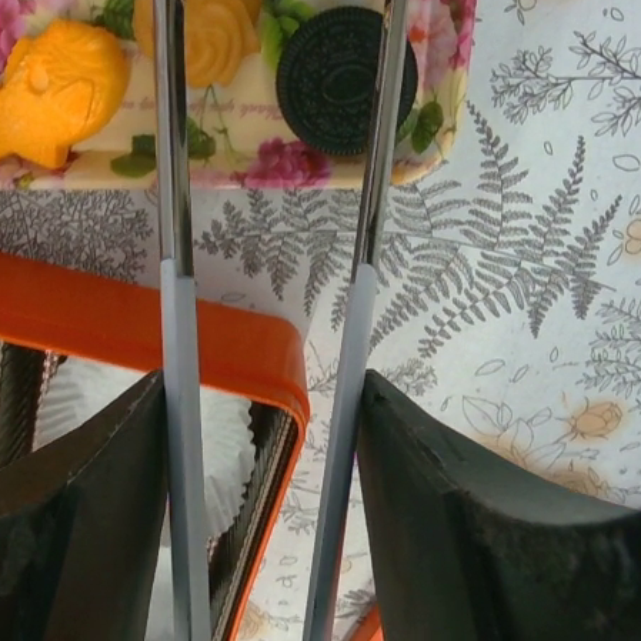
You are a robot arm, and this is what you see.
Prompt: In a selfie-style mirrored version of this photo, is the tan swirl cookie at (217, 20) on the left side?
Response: No.

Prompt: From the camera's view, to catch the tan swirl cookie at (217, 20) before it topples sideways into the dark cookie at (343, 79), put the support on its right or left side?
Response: Right.

